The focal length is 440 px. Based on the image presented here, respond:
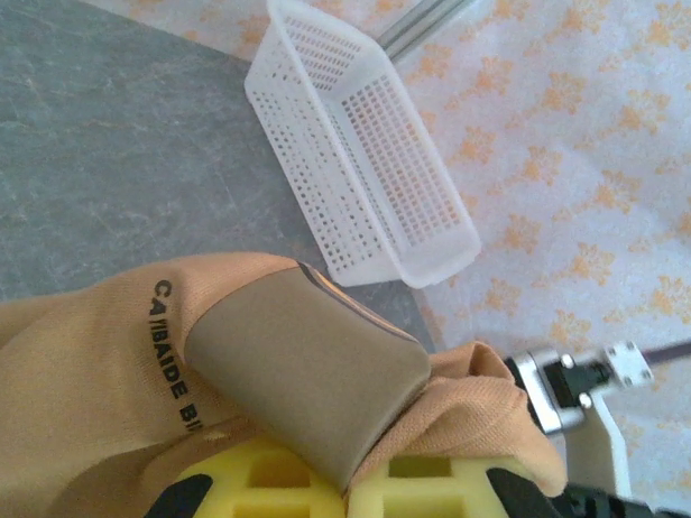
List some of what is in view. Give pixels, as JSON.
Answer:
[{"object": "cloth", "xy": [82, 379]}, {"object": "smooth taupe panel", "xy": [306, 373]}]

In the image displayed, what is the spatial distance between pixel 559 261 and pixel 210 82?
1.606 ft

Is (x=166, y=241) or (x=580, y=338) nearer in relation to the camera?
(x=166, y=241)

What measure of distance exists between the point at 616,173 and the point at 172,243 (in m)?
0.515

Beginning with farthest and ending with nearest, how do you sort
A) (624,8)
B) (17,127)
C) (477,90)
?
1. (477,90)
2. (624,8)
3. (17,127)

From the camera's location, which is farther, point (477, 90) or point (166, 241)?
point (477, 90)

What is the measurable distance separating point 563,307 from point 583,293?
1.27 inches

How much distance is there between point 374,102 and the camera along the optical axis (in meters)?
0.660

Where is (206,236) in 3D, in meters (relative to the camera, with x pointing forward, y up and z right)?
(0.400, 0.021, -0.126)

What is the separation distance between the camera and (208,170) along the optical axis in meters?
0.432

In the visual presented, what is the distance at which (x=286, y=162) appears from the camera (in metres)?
0.507

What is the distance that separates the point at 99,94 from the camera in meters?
0.373

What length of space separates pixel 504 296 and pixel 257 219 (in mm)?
375

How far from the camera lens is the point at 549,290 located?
597 mm

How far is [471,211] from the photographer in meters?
0.644

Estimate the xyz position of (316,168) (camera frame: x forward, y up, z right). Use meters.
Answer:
(0.467, 0.096, -0.030)

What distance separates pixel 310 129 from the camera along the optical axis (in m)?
0.453

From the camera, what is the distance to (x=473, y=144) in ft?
2.070
